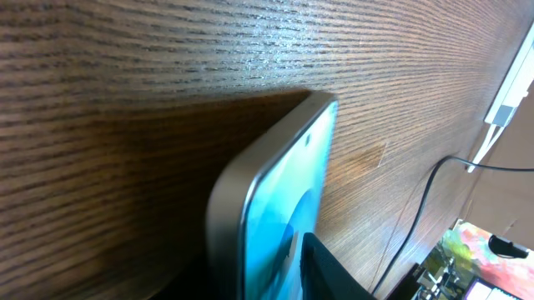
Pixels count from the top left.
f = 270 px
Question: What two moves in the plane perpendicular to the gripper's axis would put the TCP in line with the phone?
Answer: left 0.0 inches / up 1.2 inches

